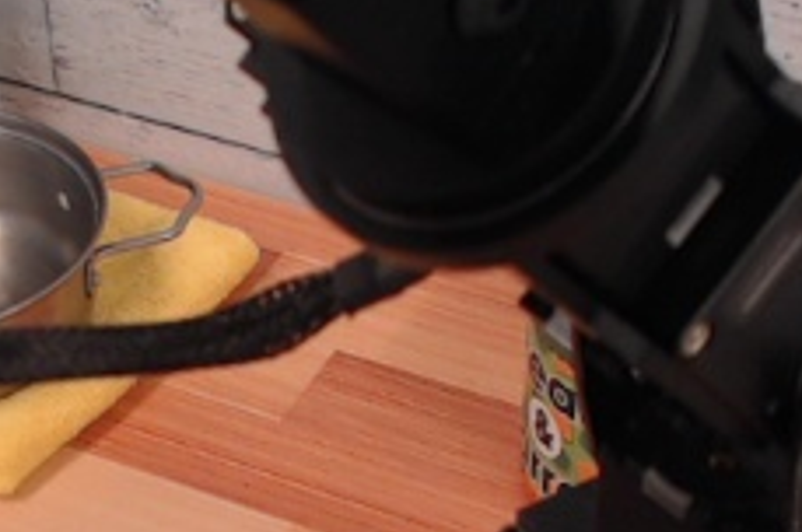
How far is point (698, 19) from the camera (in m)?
0.203
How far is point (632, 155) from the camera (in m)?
0.203
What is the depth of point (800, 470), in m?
0.273
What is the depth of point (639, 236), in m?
0.235
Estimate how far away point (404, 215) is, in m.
0.219
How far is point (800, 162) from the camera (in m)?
0.241
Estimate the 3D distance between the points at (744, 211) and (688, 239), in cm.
0.7
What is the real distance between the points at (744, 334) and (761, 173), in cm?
1.9
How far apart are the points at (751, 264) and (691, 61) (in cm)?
4.6
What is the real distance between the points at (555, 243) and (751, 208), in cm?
4.3
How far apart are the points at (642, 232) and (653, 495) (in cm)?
7.0
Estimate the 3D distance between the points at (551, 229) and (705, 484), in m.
0.094
